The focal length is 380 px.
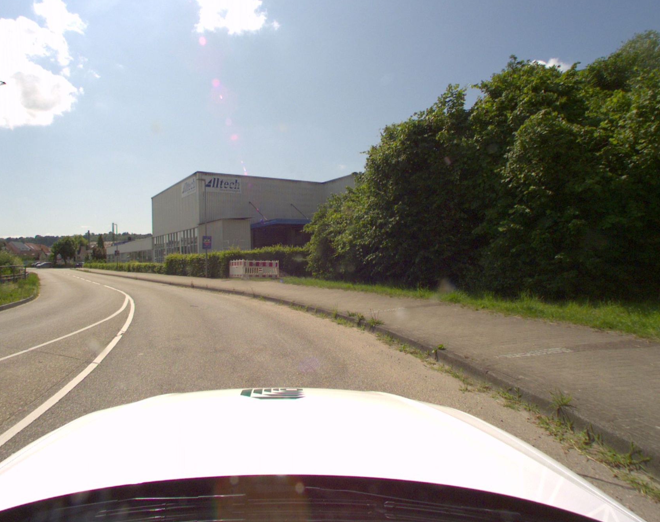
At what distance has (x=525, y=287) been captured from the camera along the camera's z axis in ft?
35.1

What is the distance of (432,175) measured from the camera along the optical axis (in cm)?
1194

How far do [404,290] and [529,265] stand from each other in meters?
3.11

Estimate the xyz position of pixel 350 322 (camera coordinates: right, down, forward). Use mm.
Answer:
(349, 1259, 8249)

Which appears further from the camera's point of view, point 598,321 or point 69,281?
point 69,281

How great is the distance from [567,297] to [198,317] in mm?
8910

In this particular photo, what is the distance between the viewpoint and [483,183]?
1131 centimetres

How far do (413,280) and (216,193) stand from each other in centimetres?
2540

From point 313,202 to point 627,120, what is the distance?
34.5m

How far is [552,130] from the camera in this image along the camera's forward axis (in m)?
9.42

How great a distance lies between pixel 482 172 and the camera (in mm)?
11513

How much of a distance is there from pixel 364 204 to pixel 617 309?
8407mm

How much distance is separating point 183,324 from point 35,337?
2753mm

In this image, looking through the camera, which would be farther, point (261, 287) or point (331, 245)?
point (331, 245)

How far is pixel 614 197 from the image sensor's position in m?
9.45

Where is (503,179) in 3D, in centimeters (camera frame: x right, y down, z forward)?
(415, -201, 1019)

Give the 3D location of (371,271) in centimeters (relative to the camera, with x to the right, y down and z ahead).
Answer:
(152, 38, 1603)

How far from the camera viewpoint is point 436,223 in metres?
13.2

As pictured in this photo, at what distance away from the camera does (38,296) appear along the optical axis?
1530 centimetres

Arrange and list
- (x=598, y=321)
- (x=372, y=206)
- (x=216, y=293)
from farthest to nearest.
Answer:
(x=216, y=293) → (x=372, y=206) → (x=598, y=321)

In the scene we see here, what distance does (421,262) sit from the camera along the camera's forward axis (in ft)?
42.3

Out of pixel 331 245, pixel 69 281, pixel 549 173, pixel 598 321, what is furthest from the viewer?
pixel 69 281

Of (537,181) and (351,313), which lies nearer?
(351,313)
